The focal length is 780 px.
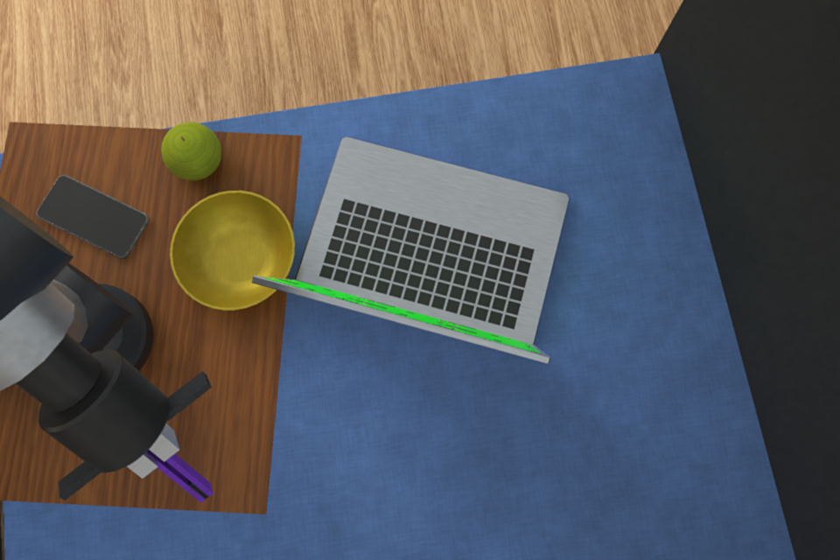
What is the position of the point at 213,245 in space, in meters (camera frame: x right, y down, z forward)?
(-0.276, -0.046, 1.035)

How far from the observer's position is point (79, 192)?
104.9 centimetres

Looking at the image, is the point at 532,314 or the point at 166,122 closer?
the point at 532,314

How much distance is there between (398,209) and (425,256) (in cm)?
7.5

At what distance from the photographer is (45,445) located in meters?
0.976

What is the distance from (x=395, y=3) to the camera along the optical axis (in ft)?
5.939

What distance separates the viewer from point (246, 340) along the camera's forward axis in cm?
100.9

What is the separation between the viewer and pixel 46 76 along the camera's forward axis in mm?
1764

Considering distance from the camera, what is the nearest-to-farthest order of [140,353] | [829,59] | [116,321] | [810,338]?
[829,59] < [810,338] < [116,321] < [140,353]

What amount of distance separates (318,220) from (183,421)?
31.1cm

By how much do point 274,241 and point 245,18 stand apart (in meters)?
0.972

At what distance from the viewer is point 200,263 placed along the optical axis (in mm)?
1024

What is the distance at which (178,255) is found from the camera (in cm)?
100.1

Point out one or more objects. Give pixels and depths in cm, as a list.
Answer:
- bowl (231, 249): 103.4 cm

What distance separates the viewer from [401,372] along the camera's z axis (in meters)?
0.999

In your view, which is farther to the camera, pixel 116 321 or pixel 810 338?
pixel 116 321

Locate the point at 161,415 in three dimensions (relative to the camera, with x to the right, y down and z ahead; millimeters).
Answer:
(-184, 96, 553)

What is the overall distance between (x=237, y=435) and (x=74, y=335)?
0.788 feet
